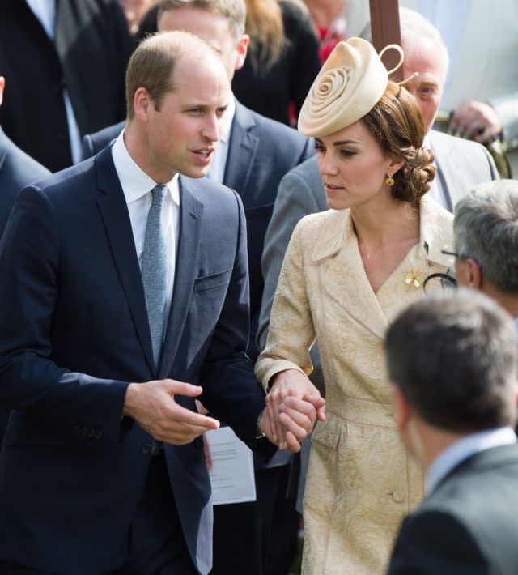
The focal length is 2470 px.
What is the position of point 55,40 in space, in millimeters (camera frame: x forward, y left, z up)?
(11773, 969, 1177)

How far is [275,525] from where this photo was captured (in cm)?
1080

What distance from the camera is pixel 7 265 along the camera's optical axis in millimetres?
7242

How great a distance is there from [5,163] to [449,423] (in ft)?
15.4

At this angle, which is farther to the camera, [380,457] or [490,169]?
[490,169]

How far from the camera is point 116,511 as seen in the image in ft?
24.7

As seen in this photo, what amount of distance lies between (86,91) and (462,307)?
292 inches

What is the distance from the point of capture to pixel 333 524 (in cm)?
749

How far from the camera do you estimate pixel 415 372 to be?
14.7 ft

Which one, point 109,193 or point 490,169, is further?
point 490,169

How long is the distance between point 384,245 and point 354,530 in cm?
89

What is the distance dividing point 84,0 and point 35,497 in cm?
499

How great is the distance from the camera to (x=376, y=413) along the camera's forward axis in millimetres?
7414

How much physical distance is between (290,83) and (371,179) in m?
4.43

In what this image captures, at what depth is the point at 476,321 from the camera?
15.0 feet

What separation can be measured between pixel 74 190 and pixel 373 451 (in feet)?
3.95

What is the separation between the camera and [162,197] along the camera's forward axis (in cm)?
777

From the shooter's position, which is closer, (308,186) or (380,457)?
(380,457)

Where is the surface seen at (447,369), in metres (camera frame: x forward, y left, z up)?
(4.44, -0.34, -0.15)

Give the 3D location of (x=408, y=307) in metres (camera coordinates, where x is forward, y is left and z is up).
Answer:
(4.76, -0.29, -0.04)

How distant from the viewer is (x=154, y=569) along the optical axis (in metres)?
7.68
